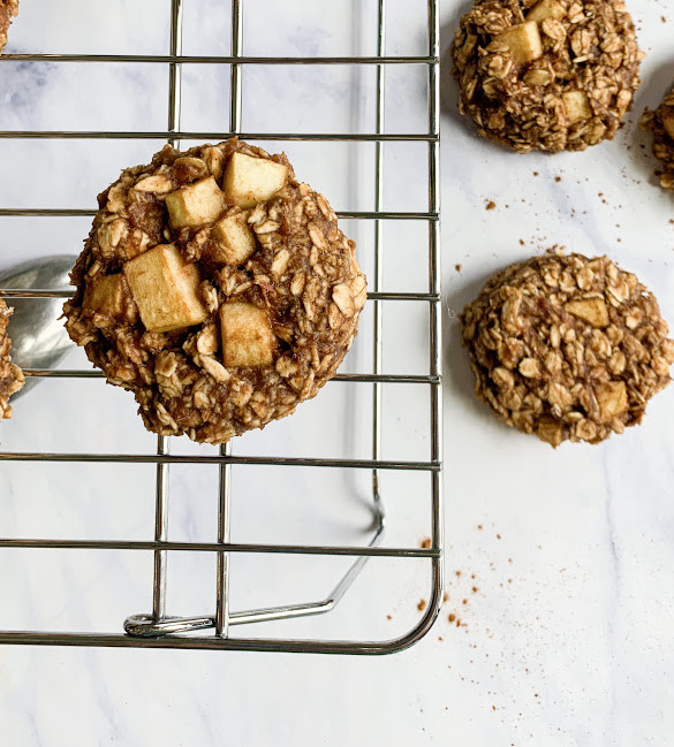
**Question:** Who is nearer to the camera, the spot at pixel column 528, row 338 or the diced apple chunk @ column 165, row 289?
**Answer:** The diced apple chunk @ column 165, row 289

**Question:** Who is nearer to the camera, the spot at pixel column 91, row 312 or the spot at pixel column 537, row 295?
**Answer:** The spot at pixel column 91, row 312

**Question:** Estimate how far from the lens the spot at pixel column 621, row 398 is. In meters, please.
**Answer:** 0.368 metres

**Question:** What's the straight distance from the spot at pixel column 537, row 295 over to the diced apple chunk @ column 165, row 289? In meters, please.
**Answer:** 0.138 metres

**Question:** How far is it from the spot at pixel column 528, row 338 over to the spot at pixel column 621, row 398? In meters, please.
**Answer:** 0.034 metres

